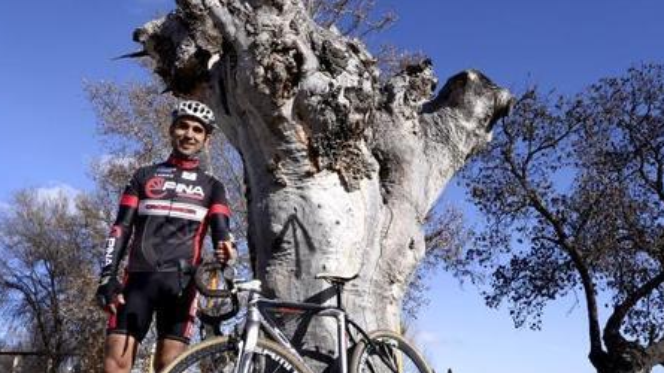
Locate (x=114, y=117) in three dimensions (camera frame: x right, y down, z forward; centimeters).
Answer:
(-665, -213, 1943)

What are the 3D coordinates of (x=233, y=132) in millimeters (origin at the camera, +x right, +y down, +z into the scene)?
(-898, -496, 5878)

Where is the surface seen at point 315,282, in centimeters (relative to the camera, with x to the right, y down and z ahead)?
(-13, 73, 487)

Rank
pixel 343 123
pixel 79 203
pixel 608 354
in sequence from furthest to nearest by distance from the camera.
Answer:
pixel 79 203
pixel 608 354
pixel 343 123

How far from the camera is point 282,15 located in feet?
18.9

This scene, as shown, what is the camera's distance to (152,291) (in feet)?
13.1

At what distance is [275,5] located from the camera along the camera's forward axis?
5.76 meters

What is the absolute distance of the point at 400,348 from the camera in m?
4.85

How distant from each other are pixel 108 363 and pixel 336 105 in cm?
267

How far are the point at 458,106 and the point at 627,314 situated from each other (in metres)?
14.9

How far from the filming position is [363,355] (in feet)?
14.4

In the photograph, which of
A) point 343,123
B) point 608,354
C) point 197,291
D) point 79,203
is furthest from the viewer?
point 79,203

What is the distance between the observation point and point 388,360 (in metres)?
4.73

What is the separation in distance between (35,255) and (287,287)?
26.6m

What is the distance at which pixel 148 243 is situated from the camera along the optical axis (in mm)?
4127

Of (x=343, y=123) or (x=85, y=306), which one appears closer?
(x=343, y=123)

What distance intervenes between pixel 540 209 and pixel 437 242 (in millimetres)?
3216

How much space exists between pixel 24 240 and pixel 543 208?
21.8 m

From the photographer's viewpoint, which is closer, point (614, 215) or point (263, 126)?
point (263, 126)

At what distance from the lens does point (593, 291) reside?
1974cm

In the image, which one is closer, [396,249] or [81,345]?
[396,249]

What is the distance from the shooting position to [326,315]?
4583mm

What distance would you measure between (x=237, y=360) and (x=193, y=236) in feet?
3.34
